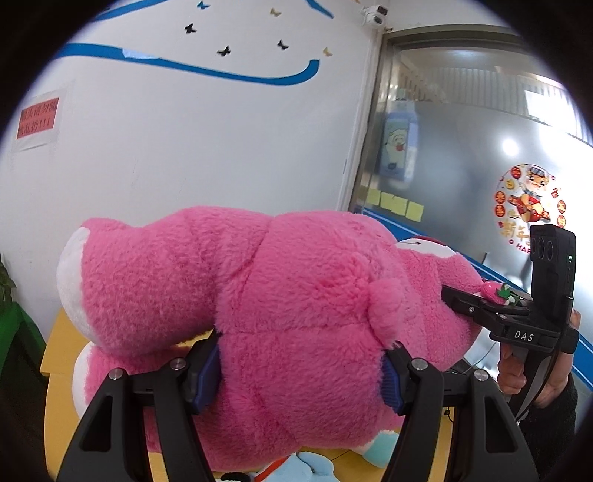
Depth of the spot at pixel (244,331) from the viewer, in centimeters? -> 8.7
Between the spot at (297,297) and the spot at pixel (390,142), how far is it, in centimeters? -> 108.4
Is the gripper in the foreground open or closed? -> The gripper is open, with its two jaws spread apart around the plush toy.
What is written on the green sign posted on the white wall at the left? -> The sign on the wall at the left is red rather than green, and its writing is not clearly legible.
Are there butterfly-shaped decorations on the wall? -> Yes, several small butterfly-shaped decorations are on the upper part of the wall.
